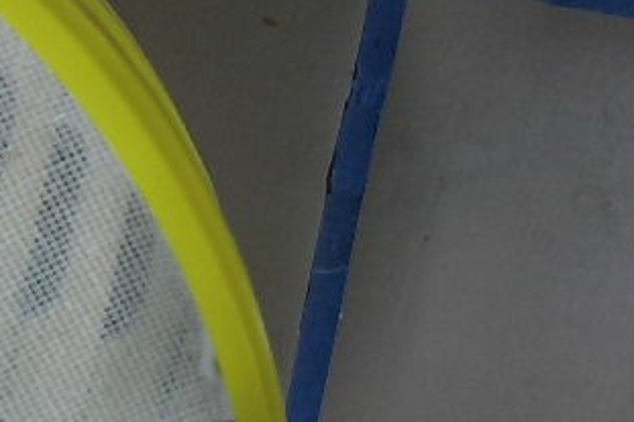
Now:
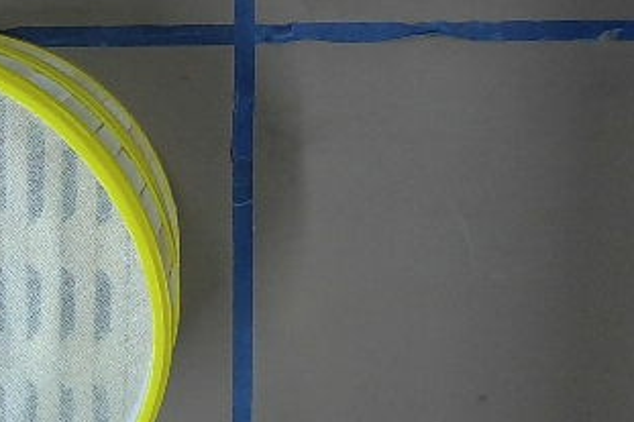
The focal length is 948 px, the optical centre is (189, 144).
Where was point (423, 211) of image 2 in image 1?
[628, 326]
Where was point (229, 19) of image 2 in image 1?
out of view
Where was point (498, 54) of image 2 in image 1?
out of view
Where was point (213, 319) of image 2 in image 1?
out of view
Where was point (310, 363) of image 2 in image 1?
out of view
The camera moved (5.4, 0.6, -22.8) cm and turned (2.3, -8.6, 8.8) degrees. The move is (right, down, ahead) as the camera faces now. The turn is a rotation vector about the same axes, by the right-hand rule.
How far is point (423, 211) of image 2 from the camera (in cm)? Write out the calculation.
Match in image 1: (628, 326)
Lens distortion: small
Without the rotation = (628, 326) rotated by (-2.3, 8.6, -8.8) degrees = (848, 296)
Shift in x = 848 - 423 = 425 px
Pixels from centre = 848 - 189 = 659 px
Depth = (focal length * move right - pixels from centre * move ahead) / shift = (948 * 5.4 - 659 * (-22.8)) / 425 = (5119.2 - (-15025.2)) / 425 = 20144.4 / 425 = 47.4 cm
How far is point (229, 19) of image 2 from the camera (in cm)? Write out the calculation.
Match in image 1: out of view, so can't triangulate
Depth by eye ≈ 45.8 cm
